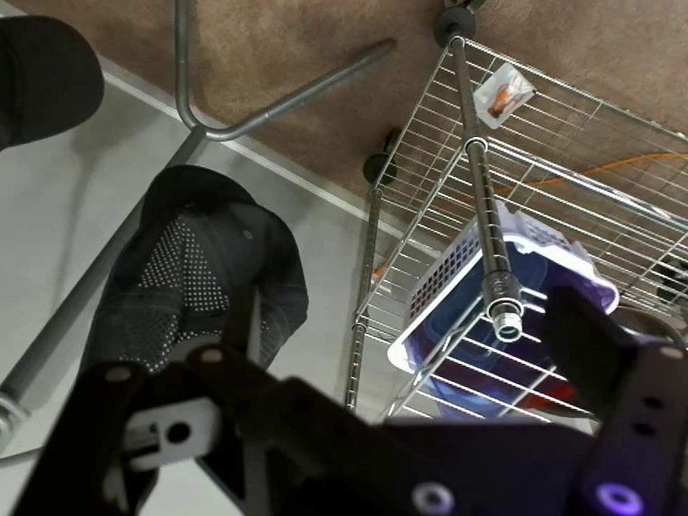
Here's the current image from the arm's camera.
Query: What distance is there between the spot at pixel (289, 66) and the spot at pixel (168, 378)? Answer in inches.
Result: about 52.9 inches
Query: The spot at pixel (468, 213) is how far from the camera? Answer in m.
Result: about 1.521 metres
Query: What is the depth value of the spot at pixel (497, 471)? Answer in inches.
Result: about 3.4 inches
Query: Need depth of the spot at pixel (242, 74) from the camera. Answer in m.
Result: about 1.369 metres
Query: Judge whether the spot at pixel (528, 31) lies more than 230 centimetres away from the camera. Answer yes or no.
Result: no
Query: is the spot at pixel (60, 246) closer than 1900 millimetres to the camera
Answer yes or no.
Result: yes
